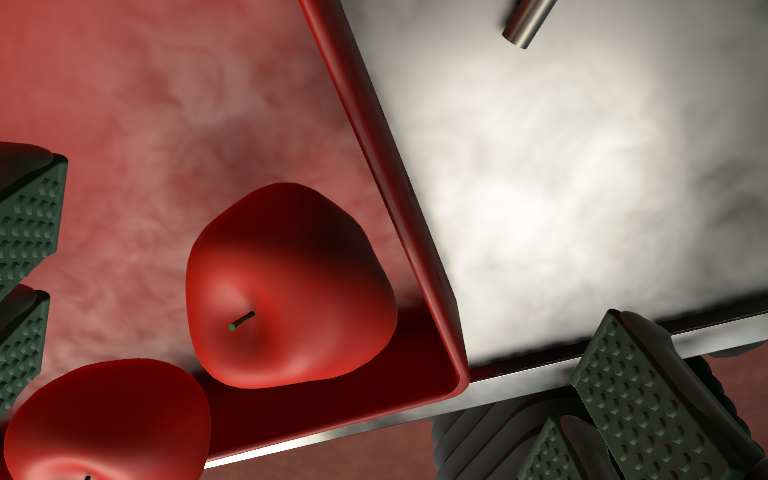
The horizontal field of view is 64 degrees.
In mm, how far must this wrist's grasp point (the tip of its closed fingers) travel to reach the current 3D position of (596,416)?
59

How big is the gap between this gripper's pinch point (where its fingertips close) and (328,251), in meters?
0.12

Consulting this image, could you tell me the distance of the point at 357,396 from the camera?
0.42 meters

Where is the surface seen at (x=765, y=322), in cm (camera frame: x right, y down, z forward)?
(27.8, 6.0, 45.0)

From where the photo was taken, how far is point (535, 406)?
0.74m

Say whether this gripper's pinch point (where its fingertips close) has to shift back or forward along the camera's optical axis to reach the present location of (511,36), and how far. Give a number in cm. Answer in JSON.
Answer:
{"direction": "forward", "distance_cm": 20.2}

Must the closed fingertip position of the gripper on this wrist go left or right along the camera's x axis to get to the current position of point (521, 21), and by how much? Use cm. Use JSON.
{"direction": "right", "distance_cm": 8.6}

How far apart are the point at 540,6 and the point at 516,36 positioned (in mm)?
19

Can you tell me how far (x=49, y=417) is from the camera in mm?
313

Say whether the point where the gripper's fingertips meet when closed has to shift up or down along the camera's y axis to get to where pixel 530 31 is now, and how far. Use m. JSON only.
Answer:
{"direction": "up", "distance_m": 0.134}

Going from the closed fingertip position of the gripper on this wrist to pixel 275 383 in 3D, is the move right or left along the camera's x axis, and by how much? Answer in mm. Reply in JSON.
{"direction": "left", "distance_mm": 36}

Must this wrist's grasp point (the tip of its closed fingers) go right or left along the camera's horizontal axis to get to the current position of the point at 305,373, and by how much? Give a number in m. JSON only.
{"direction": "left", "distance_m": 0.021}

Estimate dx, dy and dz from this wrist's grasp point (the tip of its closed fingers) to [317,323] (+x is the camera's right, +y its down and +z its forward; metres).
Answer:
(-0.014, 0.013, 0.117)

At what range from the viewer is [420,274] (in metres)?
0.34

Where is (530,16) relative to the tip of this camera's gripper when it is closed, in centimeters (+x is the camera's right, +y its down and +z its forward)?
(9.0, -14.0, 19.4)

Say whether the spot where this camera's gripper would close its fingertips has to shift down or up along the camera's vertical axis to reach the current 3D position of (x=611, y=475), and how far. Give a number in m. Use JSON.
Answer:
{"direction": "down", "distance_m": 0.029}

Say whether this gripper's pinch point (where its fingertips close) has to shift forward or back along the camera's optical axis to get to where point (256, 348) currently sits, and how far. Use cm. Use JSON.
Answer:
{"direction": "forward", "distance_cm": 13.7}

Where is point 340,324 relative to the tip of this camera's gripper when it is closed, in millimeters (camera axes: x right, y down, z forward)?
(-5, 14, 120)
